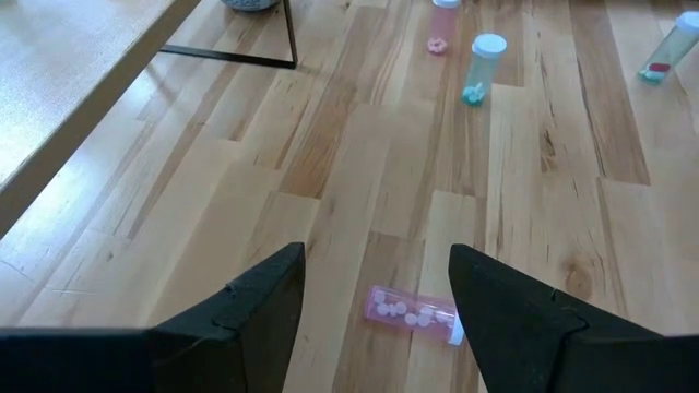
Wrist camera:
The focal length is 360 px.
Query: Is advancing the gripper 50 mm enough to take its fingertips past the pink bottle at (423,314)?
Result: No
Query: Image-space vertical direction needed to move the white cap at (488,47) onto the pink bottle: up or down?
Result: Down
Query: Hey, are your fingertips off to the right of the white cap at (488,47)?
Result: No
